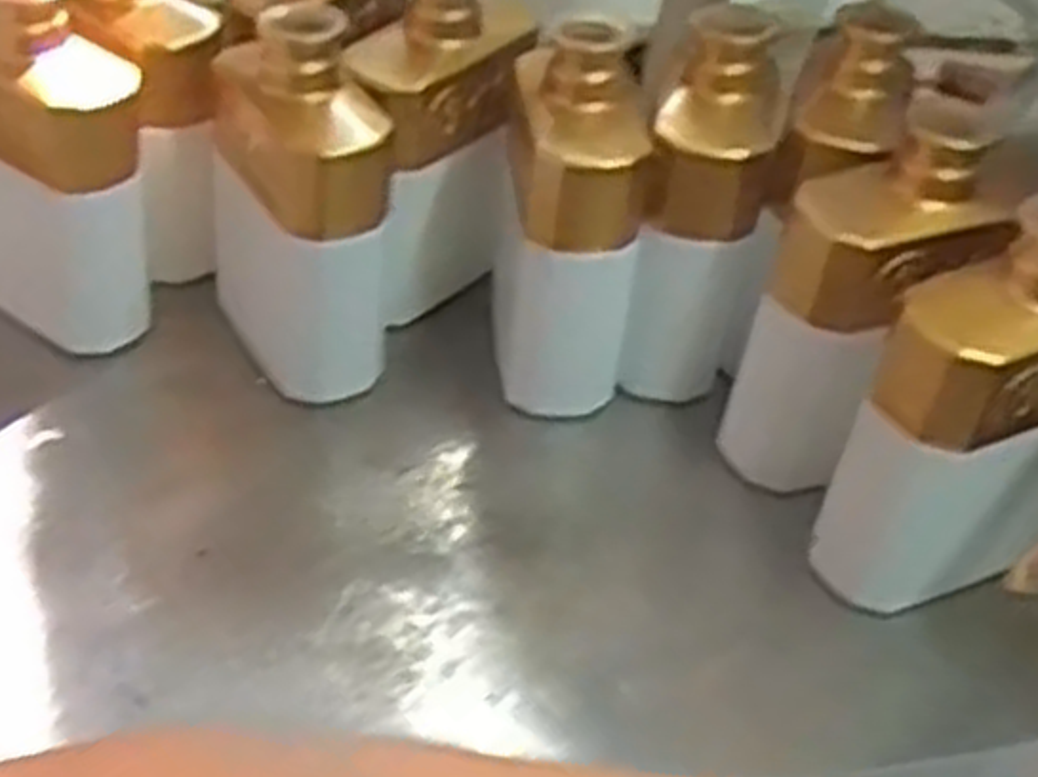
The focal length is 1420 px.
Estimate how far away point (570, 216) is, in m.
0.629
